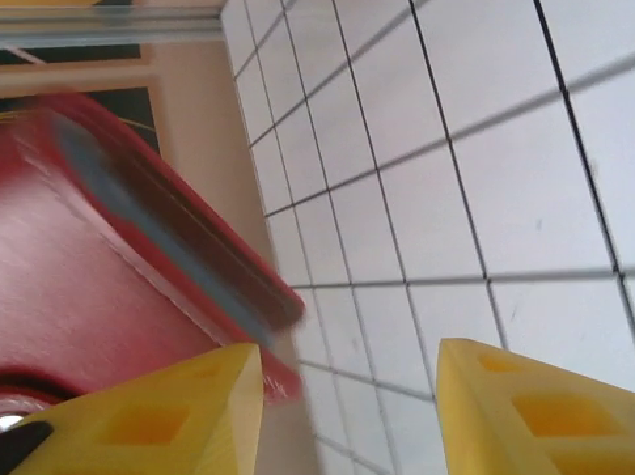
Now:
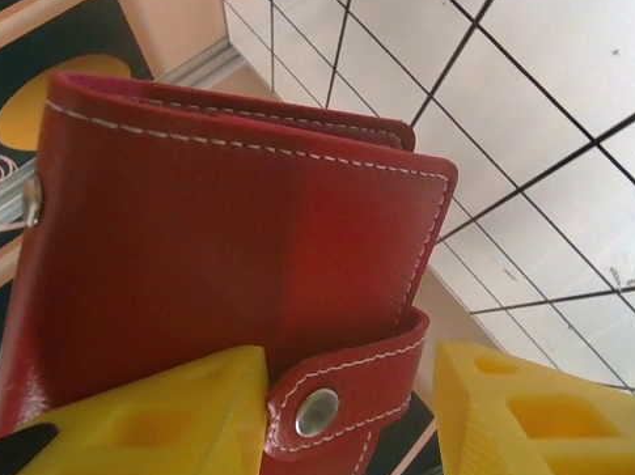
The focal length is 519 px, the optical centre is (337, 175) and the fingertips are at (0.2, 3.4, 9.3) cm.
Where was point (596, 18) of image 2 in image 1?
[538, 192]
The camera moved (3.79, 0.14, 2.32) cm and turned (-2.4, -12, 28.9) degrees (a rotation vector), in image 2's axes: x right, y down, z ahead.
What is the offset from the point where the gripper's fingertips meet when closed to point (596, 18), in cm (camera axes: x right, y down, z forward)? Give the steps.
In image 1: (538, 192)
Lens distortion: small
With the camera's turn undone = (538, 192) rotated by (2.4, 12, -28.9) degrees = (647, 32)
Parallax in x = 647 − 596 = 51 px
Pixels from centre = 647 − 337 = 310 px
Depth = (focal length × move right − pixels from centre × move ahead) ÷ parallax = (519 × 3.79 − 310 × 2.32) ÷ 51 = (1967.01 − 719.2) ÷ 51 = 1247.81 ÷ 51 = 24.5 cm
Right of the camera ≈ 12.4 cm
Down from the camera ≈ -7.5 cm
Offset = (right, down, depth) − fingertips = (12.4, -7.5, 24.5) − (0.2, 3.4, 9.3) = (12.2, -10.9, 15.2) cm
If I closed now, would that point be between the fingertips? no
